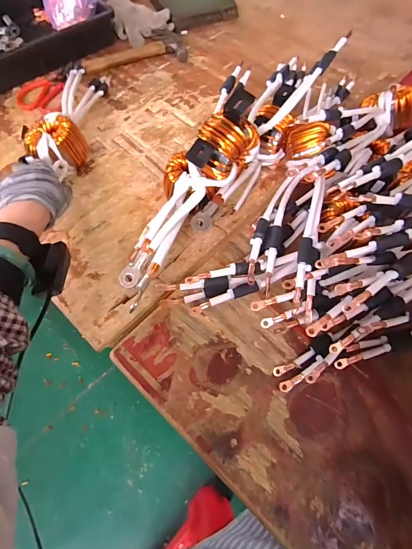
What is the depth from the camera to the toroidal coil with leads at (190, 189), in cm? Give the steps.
Opposite edges: (248, 119), (119, 282)
Real size across the line of sight ≈ 26.8 cm
Size in the image = sqrt((248 - 119)^2 + (282 - 119)^2) = 208 px
Focal length ≈ 310 px
Distance = focal length * real size / size in the image = 310 * 26.8 / 208 = 39.9 cm
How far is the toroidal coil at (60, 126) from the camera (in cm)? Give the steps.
Opposite edges: (105, 77), (46, 162)
Real size across the line of sight ≈ 17.9 cm
Size in the image = sqrt((105 - 46)^2 + (162 - 77)^2) = 103 px
Distance = focal length * real size / size in the image = 310 * 17.9 / 103 = 53.9 cm
